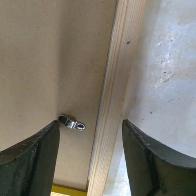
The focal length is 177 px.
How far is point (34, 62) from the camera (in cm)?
13.6
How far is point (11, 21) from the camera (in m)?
0.128
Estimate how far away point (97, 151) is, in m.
0.161
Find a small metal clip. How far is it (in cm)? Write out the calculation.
Pixel: (72, 123)
Edges: (58, 118), (84, 129)
Size in pixels = sqrt((84 - 58)^2 + (129 - 118)^2) = 28 px
Real size ≈ 2.4 cm
Depth = focal length * real size / size in pixels = 177 * 2.4 / 28 = 15.2 cm
